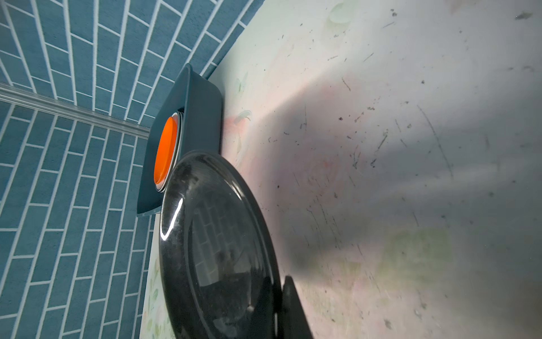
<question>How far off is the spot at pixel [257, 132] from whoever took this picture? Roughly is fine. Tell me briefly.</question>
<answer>Depth: 27cm.</answer>
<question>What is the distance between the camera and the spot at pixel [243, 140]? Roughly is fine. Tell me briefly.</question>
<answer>About 30cm.</answer>
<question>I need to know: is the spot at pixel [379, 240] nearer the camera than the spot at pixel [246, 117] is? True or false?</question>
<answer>true</answer>
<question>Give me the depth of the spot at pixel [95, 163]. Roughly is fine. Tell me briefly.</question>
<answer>Estimated at 63cm.</answer>
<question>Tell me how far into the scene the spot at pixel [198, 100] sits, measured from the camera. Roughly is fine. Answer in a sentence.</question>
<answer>It's 32cm away.</answer>
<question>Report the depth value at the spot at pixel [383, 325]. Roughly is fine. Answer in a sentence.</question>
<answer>Its depth is about 13cm.</answer>
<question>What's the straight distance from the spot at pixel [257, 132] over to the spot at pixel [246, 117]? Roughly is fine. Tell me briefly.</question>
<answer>About 5cm.</answer>
